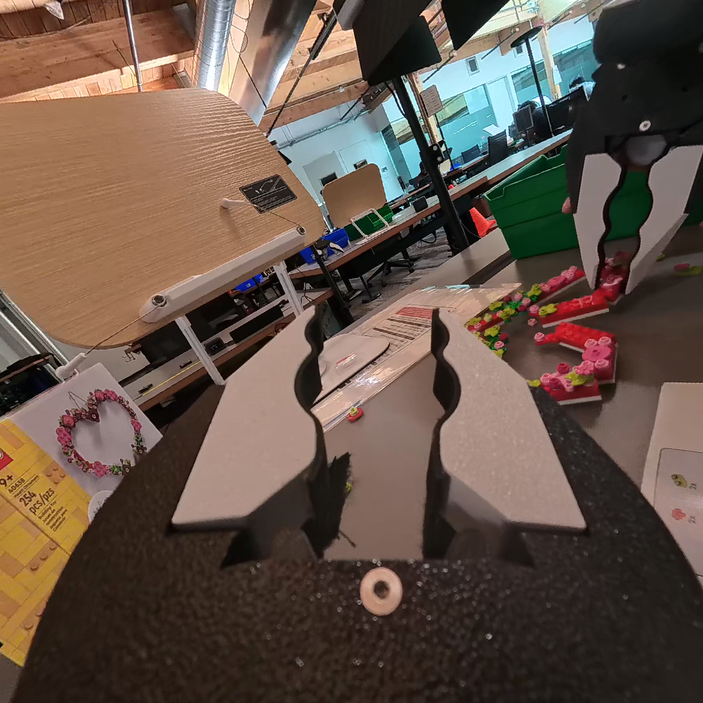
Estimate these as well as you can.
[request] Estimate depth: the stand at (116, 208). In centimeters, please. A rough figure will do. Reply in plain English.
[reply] As far as I can tell, the stand at (116, 208) is 36 cm from the camera.
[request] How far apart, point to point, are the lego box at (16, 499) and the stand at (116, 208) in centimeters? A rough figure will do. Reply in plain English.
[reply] Measured in 3D, the distance from the lego box at (16, 499) to the stand at (116, 208) is 26 cm.
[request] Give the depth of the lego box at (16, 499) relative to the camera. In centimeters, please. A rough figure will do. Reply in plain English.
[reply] Along the camera's viewing axis, the lego box at (16, 499) is 27 cm out.
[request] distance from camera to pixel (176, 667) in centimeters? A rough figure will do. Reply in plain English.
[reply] Measured from the camera, pixel (176, 667) is 5 cm away.
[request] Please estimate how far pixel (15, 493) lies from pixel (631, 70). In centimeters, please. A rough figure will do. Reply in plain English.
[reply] The distance separating pixel (15, 493) and pixel (631, 70) is roughly 51 cm.
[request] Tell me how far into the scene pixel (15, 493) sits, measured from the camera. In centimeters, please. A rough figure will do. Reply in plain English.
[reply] From the viewpoint of this photo, pixel (15, 493) is 27 cm away.
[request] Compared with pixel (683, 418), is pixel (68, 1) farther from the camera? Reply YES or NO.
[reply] YES
